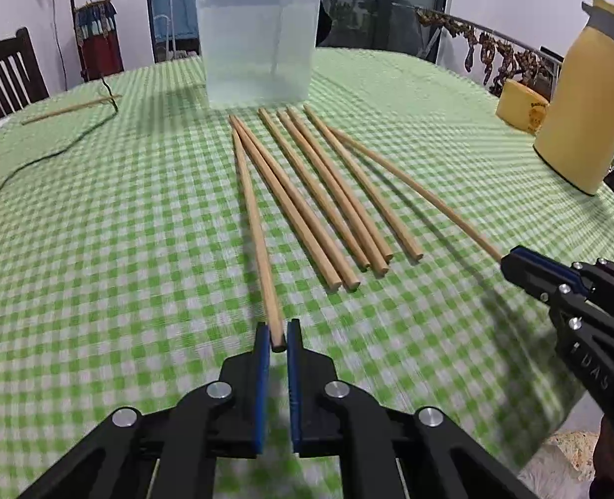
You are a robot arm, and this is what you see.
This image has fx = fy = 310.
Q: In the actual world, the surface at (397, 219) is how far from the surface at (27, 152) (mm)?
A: 449 millimeters.
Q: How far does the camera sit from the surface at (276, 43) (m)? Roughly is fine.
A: 0.29 meters.
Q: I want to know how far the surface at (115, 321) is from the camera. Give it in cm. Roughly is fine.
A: 14 centimeters.
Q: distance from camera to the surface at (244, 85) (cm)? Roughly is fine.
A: 32 centimeters.
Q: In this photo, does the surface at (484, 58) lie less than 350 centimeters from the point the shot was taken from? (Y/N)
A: Y.
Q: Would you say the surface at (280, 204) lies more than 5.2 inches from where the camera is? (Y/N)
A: Y.
